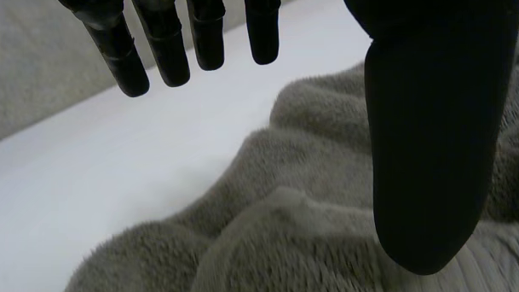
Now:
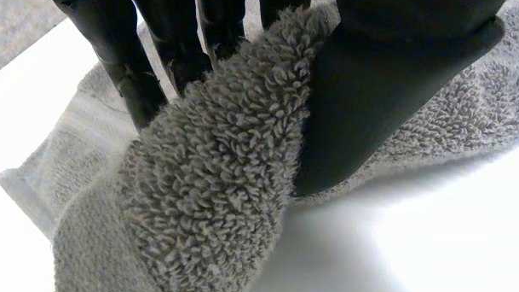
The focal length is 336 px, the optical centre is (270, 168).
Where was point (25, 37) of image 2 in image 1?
out of view
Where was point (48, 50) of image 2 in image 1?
out of view
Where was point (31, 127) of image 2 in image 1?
out of view
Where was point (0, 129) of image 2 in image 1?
out of view
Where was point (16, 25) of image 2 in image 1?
out of view
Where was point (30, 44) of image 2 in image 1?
out of view
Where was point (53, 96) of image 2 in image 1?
out of view
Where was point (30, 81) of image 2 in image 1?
out of view
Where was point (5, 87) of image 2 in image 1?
out of view
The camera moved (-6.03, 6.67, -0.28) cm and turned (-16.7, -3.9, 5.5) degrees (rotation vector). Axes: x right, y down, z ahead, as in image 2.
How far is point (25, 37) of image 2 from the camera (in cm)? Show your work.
Same point in image 1: out of view, so can't triangulate
Depth ≈ 50.7 cm
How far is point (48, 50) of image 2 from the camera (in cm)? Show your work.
Same point in image 1: out of view, so can't triangulate
Depth ≈ 49.1 cm
